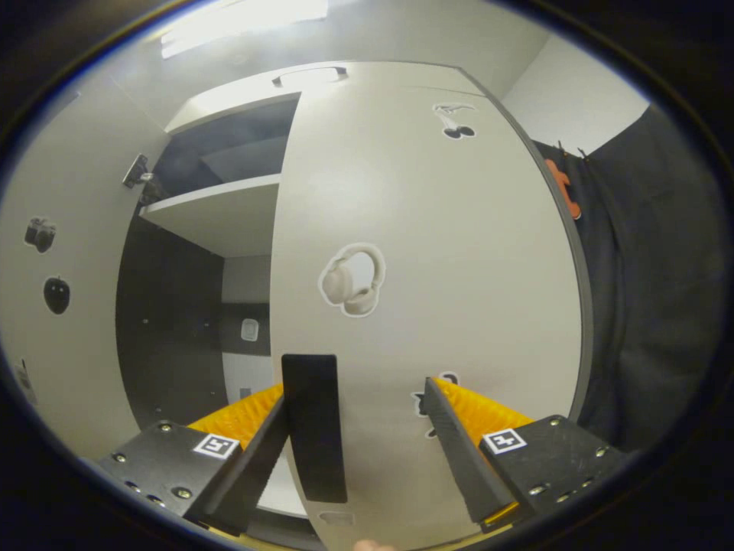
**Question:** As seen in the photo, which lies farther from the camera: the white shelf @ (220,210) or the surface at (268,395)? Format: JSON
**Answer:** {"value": "white shelf @ (220,210)"}

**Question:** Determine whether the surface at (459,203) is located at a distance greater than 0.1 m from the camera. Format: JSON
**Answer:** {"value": true}

